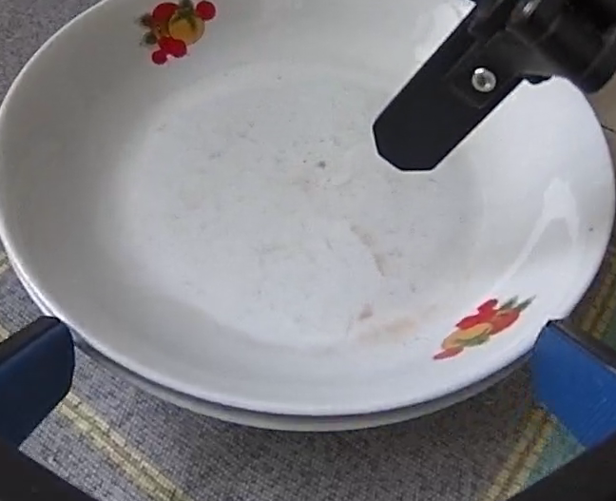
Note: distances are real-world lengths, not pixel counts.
What is the Euclidean distance between pixel <587, 307> and pixel <296, 86>? Tell me briefly.
About 12.5 cm apart.
What is the Euclidean distance between pixel <95, 261> and pixel <144, 191>? Tell me briefly.
About 3.6 cm apart.
What is the Euclidean distance between pixel <30, 444> and pixel <18, 110>? Tell me briefly.
About 9.5 cm apart.
What's the z-distance of pixel <95, 261> from the camera? Answer in a sentence.
It's roughly 18.7 cm from the lens.
